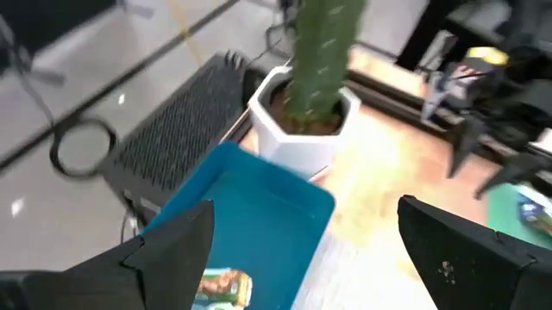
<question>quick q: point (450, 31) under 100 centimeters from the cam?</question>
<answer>yes</answer>
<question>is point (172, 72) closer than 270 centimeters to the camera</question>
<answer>yes</answer>
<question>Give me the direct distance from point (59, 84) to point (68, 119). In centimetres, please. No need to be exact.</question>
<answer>roughly 29 centimeters</answer>
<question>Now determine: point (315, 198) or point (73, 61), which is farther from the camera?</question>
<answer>point (73, 61)</answer>
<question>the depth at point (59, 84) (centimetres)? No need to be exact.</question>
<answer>roughly 158 centimeters</answer>
